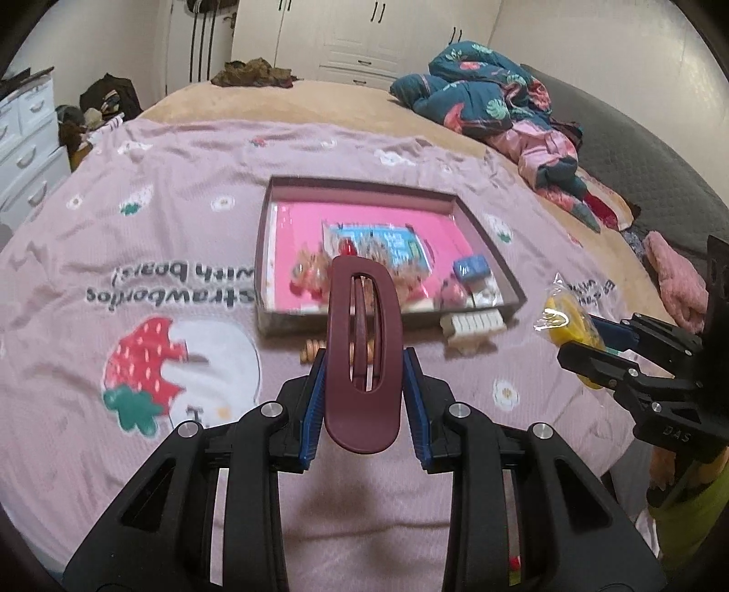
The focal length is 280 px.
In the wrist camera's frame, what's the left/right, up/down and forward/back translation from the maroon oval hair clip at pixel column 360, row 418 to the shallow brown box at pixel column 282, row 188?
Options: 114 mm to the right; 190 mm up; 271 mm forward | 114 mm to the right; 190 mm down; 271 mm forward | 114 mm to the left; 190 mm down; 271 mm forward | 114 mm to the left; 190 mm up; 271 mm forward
114 mm to the left; 190 mm up; 271 mm forward
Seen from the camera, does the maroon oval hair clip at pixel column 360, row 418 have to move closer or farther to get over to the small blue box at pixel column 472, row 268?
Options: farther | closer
farther
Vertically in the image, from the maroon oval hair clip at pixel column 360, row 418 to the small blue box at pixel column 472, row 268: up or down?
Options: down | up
up
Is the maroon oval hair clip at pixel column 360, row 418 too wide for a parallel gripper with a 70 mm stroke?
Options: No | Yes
No
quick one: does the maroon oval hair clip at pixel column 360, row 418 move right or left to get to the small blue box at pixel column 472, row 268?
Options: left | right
right
